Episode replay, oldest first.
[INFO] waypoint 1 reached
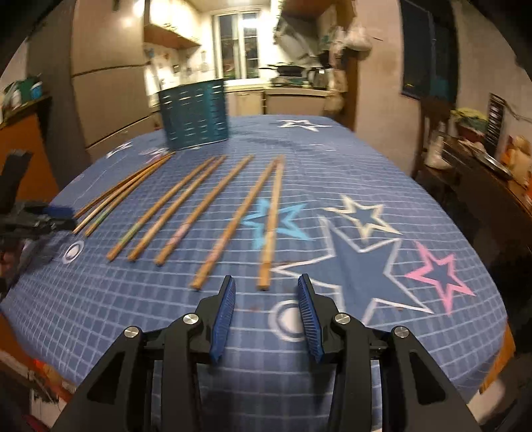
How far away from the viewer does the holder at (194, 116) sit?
359 mm
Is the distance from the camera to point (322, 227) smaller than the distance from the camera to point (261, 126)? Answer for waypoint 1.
yes
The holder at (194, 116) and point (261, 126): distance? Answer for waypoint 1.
196 mm
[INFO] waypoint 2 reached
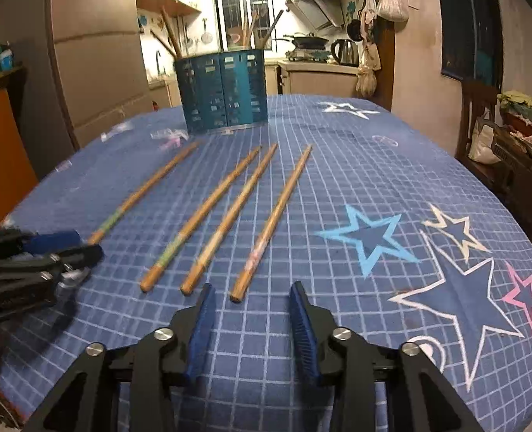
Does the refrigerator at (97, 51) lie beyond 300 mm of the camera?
yes
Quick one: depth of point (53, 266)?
104 mm
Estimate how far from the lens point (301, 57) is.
1672 mm
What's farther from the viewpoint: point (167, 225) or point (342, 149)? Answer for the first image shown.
point (342, 149)
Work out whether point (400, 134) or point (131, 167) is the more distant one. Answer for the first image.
point (400, 134)
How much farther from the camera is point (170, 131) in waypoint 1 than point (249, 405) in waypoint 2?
284 mm
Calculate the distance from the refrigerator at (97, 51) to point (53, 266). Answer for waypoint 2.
983 mm
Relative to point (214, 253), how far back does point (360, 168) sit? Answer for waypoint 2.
90 mm
